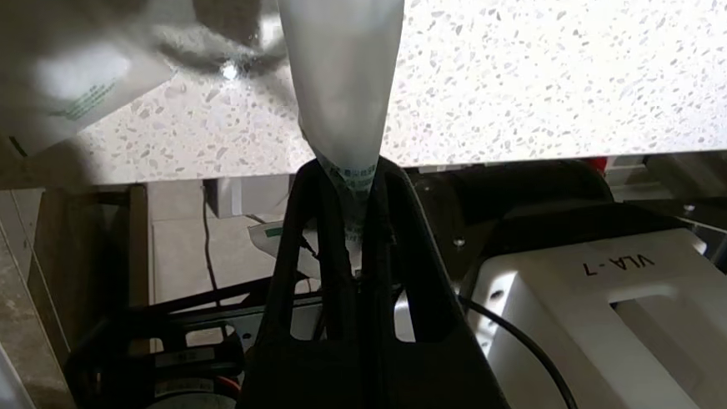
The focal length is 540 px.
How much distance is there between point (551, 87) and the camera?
10.59 inches

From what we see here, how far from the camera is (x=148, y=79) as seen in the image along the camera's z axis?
0.195 meters

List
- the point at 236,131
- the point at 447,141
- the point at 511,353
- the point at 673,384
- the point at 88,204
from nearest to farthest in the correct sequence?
1. the point at 236,131
2. the point at 447,141
3. the point at 673,384
4. the point at 511,353
5. the point at 88,204

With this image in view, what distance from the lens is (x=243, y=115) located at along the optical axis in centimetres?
22.7

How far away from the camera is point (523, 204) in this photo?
503mm

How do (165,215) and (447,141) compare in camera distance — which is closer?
(447,141)

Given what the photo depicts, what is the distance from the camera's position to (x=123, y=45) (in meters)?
0.184

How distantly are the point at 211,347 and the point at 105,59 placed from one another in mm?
237

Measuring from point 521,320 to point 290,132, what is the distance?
0.895 feet

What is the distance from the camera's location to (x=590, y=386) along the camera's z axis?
372 millimetres

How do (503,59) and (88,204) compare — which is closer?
(503,59)

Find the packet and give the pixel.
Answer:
(344, 17)

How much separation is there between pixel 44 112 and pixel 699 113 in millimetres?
327

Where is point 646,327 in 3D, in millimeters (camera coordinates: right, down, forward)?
(208, 91, 424)

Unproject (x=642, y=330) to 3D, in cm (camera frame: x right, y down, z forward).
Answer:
(20.4, 9.3, 42.3)

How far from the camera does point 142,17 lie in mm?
183

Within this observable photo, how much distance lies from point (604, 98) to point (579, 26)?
5.3 centimetres

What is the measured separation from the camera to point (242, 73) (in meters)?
0.212
